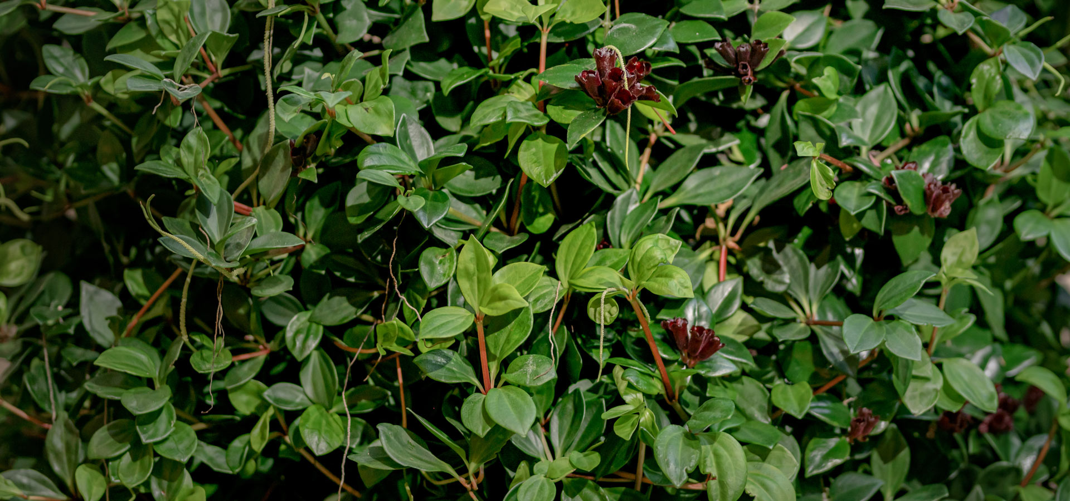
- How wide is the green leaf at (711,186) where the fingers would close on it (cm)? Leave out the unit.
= 1.6
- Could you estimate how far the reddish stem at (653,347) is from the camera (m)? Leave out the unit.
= 0.332
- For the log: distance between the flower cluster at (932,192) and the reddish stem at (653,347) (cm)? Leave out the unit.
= 15.1
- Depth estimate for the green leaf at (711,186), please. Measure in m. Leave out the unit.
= 0.362
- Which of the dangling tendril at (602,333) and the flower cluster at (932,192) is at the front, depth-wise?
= dangling tendril
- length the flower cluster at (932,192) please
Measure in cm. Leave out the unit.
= 3.3
